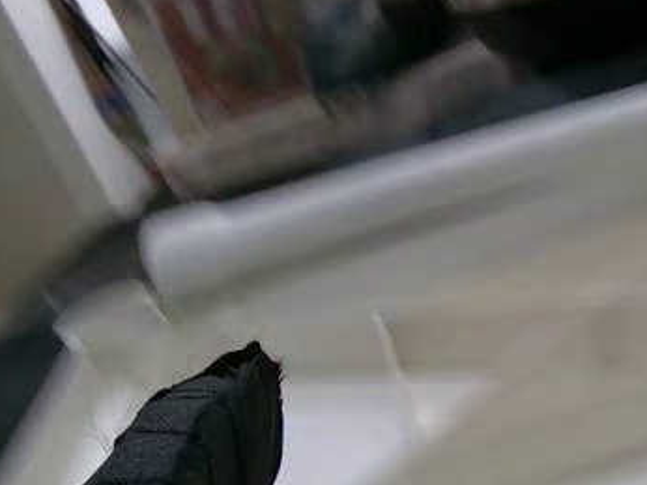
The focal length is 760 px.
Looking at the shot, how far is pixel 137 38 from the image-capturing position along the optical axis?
42.37 inches

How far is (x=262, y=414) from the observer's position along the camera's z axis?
0.330ft

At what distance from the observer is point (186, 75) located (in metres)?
1.08

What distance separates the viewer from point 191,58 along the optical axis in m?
1.07

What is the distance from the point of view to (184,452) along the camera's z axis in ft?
0.25

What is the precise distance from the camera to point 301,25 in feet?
3.35

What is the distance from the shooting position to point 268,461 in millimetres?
102

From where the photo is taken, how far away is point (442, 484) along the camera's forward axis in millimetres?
233

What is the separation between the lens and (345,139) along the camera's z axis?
1.06m
